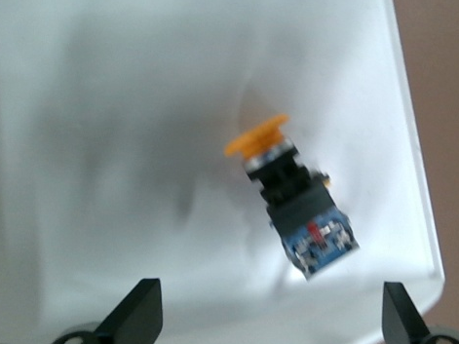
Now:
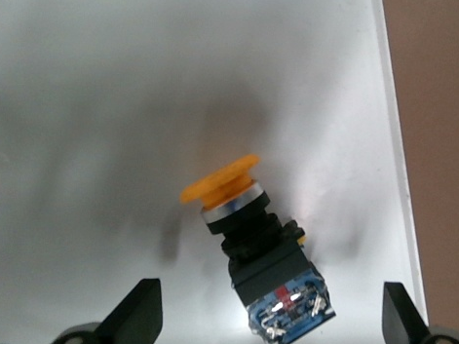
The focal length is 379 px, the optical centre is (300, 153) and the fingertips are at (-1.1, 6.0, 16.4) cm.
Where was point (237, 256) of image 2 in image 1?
[273, 198]
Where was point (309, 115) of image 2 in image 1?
[328, 82]
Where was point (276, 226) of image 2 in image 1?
[305, 172]
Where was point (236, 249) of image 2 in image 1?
[272, 193]
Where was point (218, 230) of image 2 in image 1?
[257, 178]
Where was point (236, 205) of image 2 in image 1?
[271, 156]
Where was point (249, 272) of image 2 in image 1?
[285, 210]
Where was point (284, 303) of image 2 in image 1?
[314, 236]
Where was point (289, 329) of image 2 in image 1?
[321, 260]
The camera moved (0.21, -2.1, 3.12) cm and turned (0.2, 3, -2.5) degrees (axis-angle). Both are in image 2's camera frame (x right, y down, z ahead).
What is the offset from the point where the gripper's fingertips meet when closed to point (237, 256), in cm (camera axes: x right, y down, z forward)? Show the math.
In image 1: (273, 198)
Lens distortion: small
Corrected for the turn = (273, 198) rotated by (-0.2, -3, 2.5) degrees = (251, 198)
Disparity in y = 198 - 256 = -58 px
Pixels from centre = 198 - 153 = 45 px
Depth = (focal length * move down - pixels from centre * move ahead) / disparity = (379 * (-2.1) - 45 * 3.12) / (-58) = (-795.9 - 140.4) / (-58) = -936.3 / (-58) = 16.1 cm
Right of the camera = (x - centre x) * depth / focal length = (237 - 300) * 16.1 / 379 = -2.7 cm
Down from the camera = (y - centre y) * depth / focal length = (256 - 153) * 16.1 / 379 = 4.4 cm
Offset = (right, down, depth) - fingertips = (-2.7, 4.4, 16.1) - (-1.1, 6.0, 16.4) = (-1.6, -1.6, -0.3) cm
Between the fingers? maybe
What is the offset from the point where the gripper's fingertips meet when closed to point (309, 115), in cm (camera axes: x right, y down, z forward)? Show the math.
In image 1: (328, 82)
Lens distortion: small
Corrected for the turn = (328, 82) rotated by (-0.2, -3, 2.5) degrees = (311, 84)
Disparity in y = 84 - 115 = -31 px
Pixels from centre = 84 - 153 = -69 px
Depth = (focal length * move down - pixels from centre * move ahead) / disparity = (379 * (-2.1) - (-69) * 3.12) / (-31) = (-795.9 - (-215.28)) / (-31) = -580.62 / (-31) = 18.7 cm
Right of the camera = (x - centre x) * depth / focal length = (309 - 300) * 18.7 / 379 = 0.4 cm
Down from the camera = (y - centre y) * depth / focal length = (115 - 153) * 18.7 / 379 = -1.9 cm
Offset = (right, down, depth) - fingertips = (0.4, -1.9, 18.7) - (-1.1, 6.0, 16.4) = (1.5, -7.9, 2.3) cm
Between the fingers? no
